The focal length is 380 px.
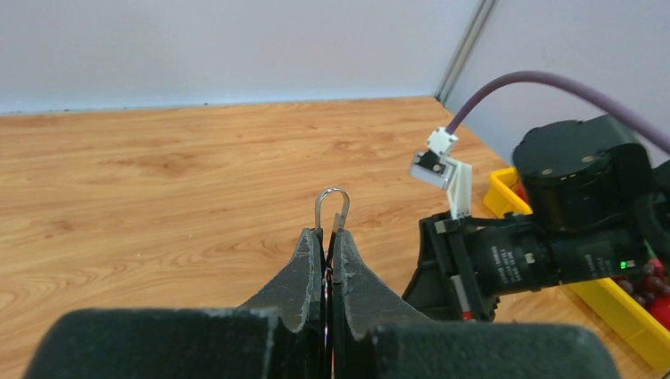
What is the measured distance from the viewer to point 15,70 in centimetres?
55.6

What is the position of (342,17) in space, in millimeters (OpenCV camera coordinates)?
(15, -338, 752)

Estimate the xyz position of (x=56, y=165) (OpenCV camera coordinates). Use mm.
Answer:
(-383, -33, 519)

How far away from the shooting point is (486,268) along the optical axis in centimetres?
29.5

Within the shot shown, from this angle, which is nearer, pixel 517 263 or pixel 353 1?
pixel 517 263

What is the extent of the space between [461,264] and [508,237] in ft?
0.13

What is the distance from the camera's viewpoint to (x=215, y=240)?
0.49m

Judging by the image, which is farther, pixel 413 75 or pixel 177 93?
pixel 413 75

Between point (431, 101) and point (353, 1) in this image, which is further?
point (431, 101)

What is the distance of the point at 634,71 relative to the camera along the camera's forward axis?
0.69m

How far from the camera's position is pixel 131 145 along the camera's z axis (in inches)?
23.09

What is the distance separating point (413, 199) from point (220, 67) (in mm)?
423

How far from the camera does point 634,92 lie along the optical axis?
69.1 centimetres

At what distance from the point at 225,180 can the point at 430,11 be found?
1.949ft

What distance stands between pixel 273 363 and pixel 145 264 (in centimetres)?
47.2

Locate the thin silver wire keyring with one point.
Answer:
(332, 190)

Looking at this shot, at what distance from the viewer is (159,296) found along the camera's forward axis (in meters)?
0.42

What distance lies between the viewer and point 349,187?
645 millimetres
